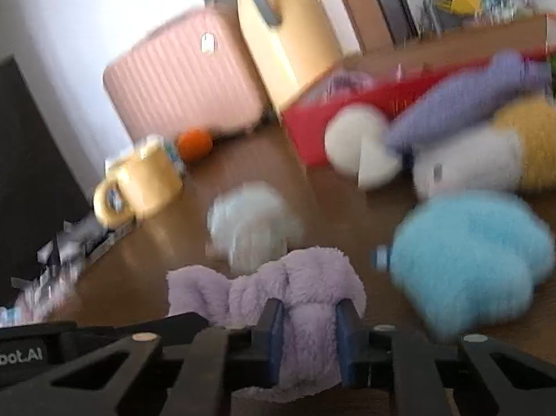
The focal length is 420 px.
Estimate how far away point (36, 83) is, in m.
3.383
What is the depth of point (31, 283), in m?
0.500
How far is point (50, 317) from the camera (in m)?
0.392
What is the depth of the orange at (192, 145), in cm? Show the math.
Actual size ≈ 6.5 cm
Edge pixels: (179, 151), (213, 137)
Apparent size = √((213 - 179)² + (151 - 137)²) = 37 px
Depth = focal length × actual size / apparent size = 420 × 6.5 / 37 = 73.8 cm
